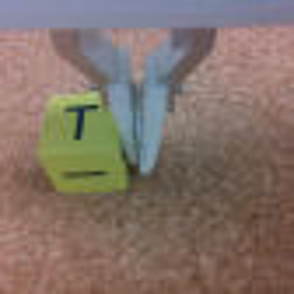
Query: Report the depth value at the yellow block seen at 78,152. Give it in cm.
Result: 15.8
Query: Measure the width of the yellow block seen at 78,152 from the image. Give it in cm.
Result: 3.6
